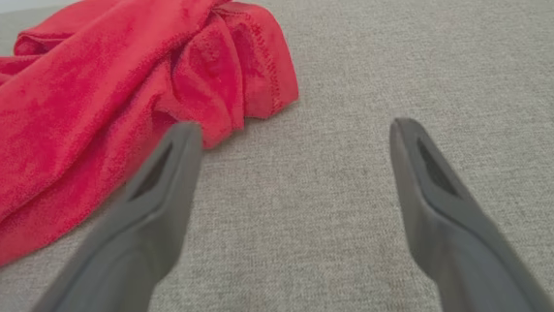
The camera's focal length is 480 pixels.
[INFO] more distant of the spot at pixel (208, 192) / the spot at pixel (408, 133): spot at pixel (208, 192)
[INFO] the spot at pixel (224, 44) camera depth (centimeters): 22
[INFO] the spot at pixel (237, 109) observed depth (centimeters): 23
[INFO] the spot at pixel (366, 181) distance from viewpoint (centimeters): 20
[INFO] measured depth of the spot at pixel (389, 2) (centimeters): 34
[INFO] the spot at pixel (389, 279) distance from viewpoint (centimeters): 17
